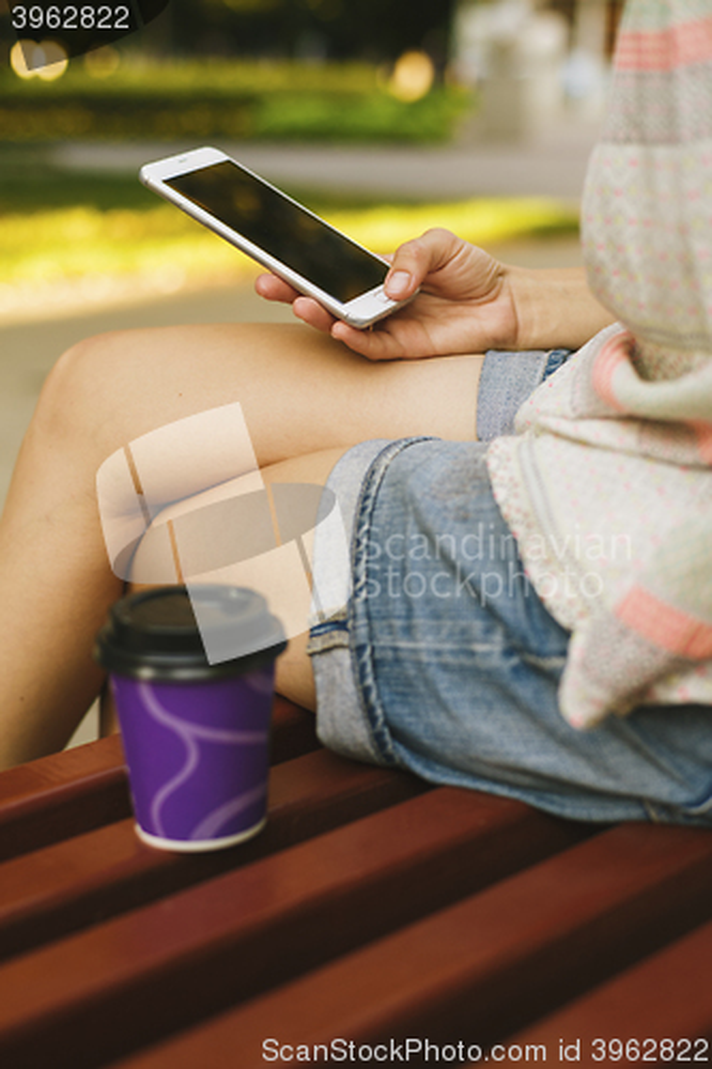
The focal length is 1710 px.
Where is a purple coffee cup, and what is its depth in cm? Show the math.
Pixel: (193, 710)
Edge pixels: (182, 586), (204, 849)
Size in the image = √((204 − 182)² + (849 − 586)²) = 264 px
Real size ≈ 10.1 cm
Distance = focal length × real size / size in the image = 1710 × 10.1 / 264 = 65.4 cm
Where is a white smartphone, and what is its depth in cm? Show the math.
Pixel: (276, 234)
Edge pixels: (159, 161), (394, 311)
Size in the image = √((394 − 159)² + (311 − 161)²) = 279 px
Real size ≈ 14.4 cm
Distance = focal length × real size / size in the image = 1710 × 14.4 / 279 = 88.3 cm
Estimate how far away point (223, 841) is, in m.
0.677
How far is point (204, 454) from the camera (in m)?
0.810
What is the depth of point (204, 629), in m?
0.638
